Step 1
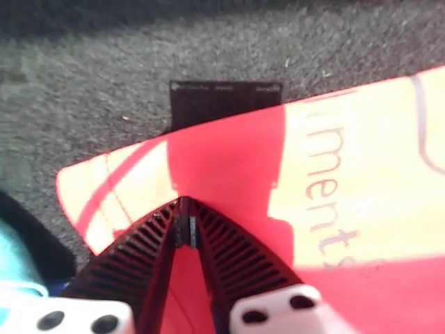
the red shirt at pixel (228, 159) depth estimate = 131 mm
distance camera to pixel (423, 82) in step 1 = 119 mm
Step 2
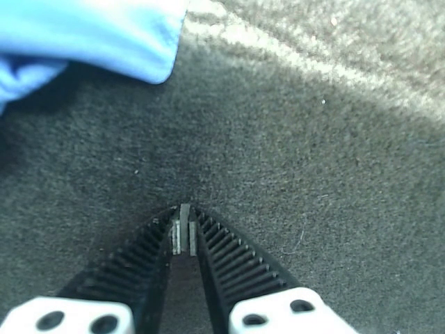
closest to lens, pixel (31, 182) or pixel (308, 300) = pixel (308, 300)
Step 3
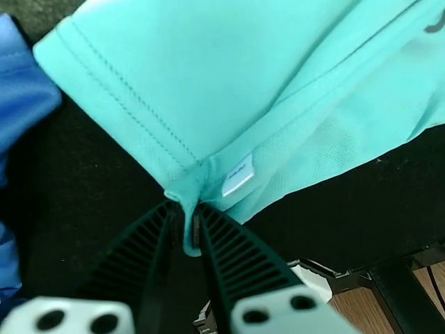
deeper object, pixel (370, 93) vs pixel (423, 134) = pixel (423, 134)
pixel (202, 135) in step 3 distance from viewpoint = 151 mm
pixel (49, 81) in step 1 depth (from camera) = 112 mm
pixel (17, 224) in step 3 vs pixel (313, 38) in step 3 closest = pixel (313, 38) in step 3
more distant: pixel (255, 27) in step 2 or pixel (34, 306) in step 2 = pixel (255, 27) in step 2
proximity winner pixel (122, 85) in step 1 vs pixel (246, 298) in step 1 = pixel (246, 298) in step 1
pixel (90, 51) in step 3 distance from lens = 130 mm
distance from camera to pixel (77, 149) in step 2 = 119 mm
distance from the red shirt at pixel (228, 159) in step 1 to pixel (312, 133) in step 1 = 36 mm
